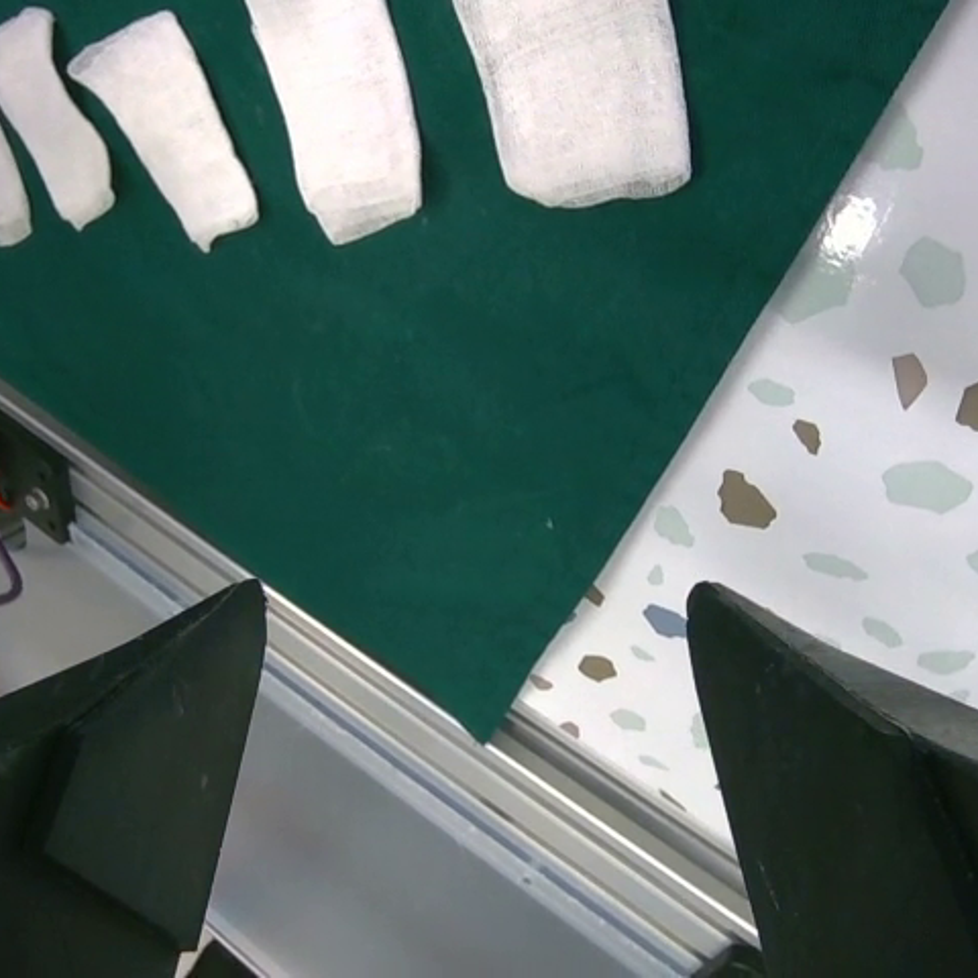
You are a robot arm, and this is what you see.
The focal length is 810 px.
How much space is there between your fingertips and the white gauze square at pixel (581, 82)?
Answer: Roughly 12.5cm.
For alignment with the green cloth at pixel (422, 418), what lateral step should the arm take?
Answer: 1.9cm left.
Where along the depth axis is the green cloth at pixel (422, 418), counting from the camera?
Answer: Roughly 27.4cm.
